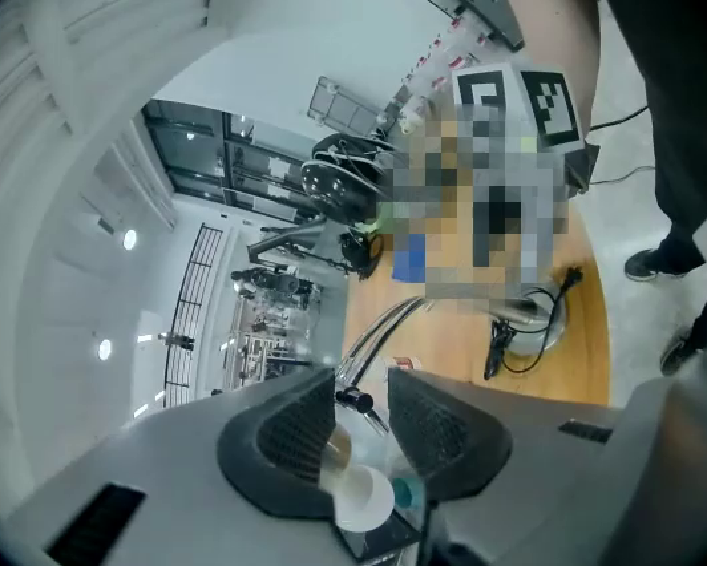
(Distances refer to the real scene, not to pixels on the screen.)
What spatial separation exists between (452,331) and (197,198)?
20.123ft

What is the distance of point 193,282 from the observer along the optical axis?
445.7 centimetres

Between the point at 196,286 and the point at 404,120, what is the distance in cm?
569.8

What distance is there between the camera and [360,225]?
2.464 feet

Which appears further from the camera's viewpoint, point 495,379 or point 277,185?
point 277,185

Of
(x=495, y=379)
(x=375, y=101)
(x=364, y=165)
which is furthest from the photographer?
(x=375, y=101)

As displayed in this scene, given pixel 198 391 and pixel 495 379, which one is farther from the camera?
pixel 198 391

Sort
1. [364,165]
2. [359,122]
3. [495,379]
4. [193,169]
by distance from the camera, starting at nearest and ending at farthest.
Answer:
[495,379] < [364,165] < [359,122] < [193,169]

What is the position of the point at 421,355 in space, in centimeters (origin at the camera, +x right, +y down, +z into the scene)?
(19.1, 20.7, 53.3)

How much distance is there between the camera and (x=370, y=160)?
0.595 meters

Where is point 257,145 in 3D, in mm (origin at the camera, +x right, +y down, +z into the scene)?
(-1813, -2525, 3074)

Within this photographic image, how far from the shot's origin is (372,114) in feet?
7.138

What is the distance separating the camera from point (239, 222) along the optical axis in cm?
494.4

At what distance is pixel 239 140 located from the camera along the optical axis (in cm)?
293.5

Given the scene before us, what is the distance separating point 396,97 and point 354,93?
0.539m

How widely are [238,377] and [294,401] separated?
5835 millimetres

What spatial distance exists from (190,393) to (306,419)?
6306 millimetres

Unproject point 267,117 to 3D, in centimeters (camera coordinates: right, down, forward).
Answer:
(-129.6, -242.4, 231.7)

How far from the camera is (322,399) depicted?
82mm

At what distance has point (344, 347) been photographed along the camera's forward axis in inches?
39.91

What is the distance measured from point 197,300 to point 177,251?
1377mm

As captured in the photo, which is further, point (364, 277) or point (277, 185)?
point (277, 185)

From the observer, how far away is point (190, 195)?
162.55 inches
